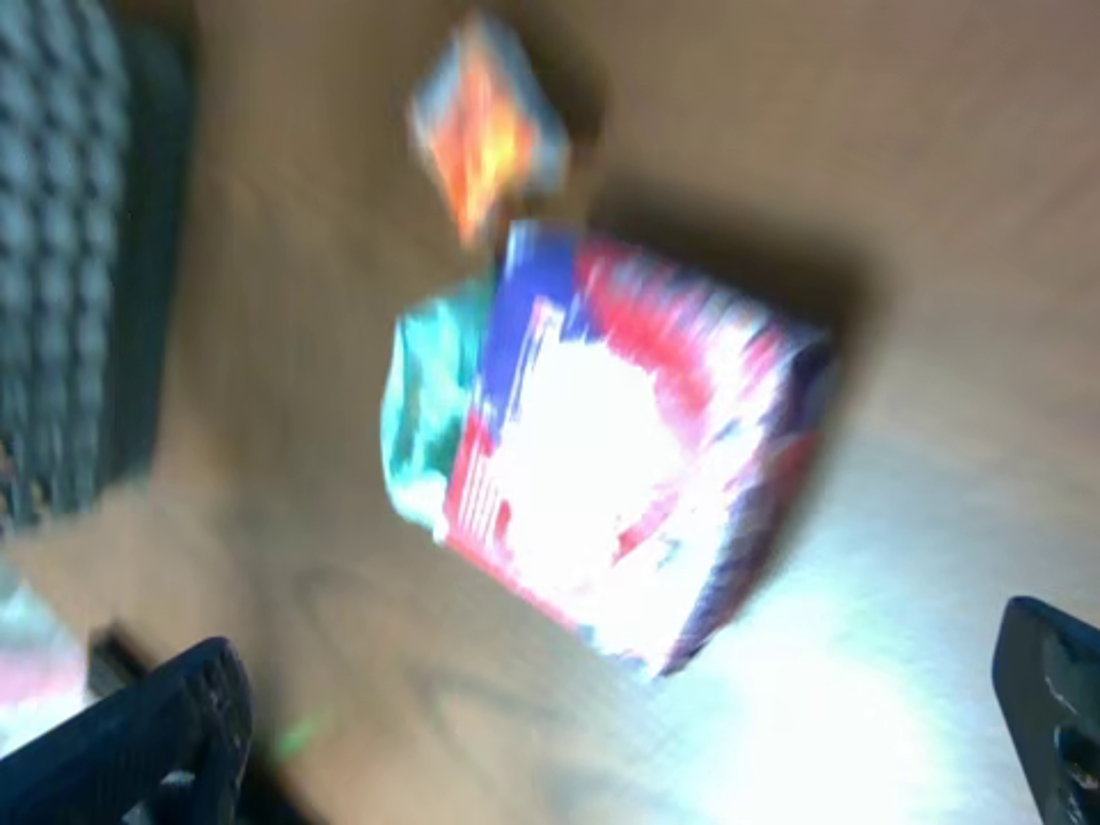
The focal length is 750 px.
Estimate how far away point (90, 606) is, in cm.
65.9
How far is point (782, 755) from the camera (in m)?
0.292
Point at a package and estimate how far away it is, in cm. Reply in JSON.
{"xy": [642, 413], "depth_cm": 23.9}
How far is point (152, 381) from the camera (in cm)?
53.0
